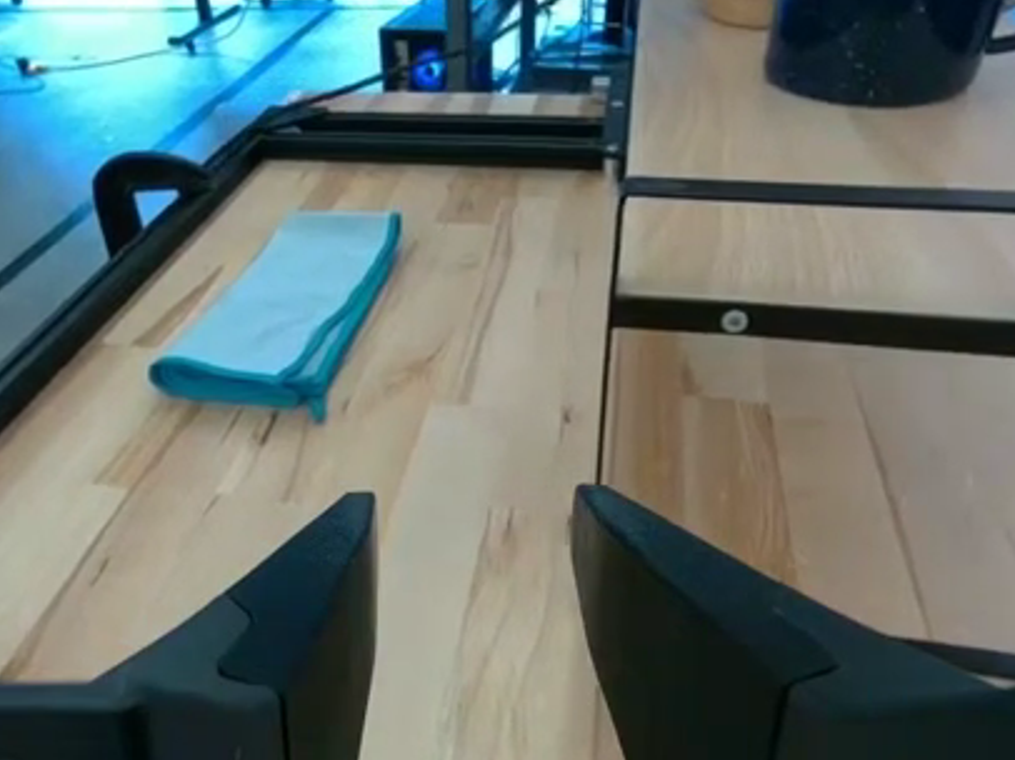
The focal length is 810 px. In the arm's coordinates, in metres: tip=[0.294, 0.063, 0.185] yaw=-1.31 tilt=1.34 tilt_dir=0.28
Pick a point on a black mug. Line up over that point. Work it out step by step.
Black mug: pixel (888, 16)
Spot straight below the gripper: below the image
Gap right in the image ≈ 0.191 m
Gap up in the image ≈ 0.278 m
Image right, in the arm's axes = (cos(yaw), sin(yaw)) = (cos(-1.31), sin(-1.31)) = (0.258, -0.966)
Image up, in the arm's axes = (-sin(yaw), cos(yaw)) = (0.966, 0.258)
Move = gap right * image right + gap up * image up = 0.191 * (0.258, -0.966) + 0.278 * (0.966, 0.258) = (0.318, -0.113) m
New position = tip + move = (0.294, 0.063) + (0.318, -0.113) = (0.612, -0.050) m
Length of the move = sqrt(0.318^2 + (-0.113)^2) = 0.337 m
Already lined up (within 0.02 m)? 0.337 >= 0.02, so no
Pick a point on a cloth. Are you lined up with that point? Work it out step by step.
Cloth: pixel (276, 301)
Spot straight below the gripper: below the image
Gap right in the image ≈ -0.096 m
Gap up in the image ≈ 0.371 m
Image right, in the arm's axes = (cos(yaw), sin(yaw)) = (cos(-1.31), sin(-1.31)) = (0.258, -0.966)
Image up, in the arm's axes = (-sin(yaw), cos(yaw)) = (0.966, 0.258)
Move = gap right * image right + gap up * image up = -0.096 * (0.258, -0.966) + 0.371 * (0.966, 0.258) = (0.334, 0.188) m
New position = tip + move = (0.294, 0.063) + (0.334, 0.188) = (0.628, 0.251) m
Length of the move = sqrt(0.334^2 + 0.188^2) = 0.383 m
Lined up (within 0.02 m)? 0.383 >= 0.02, so no
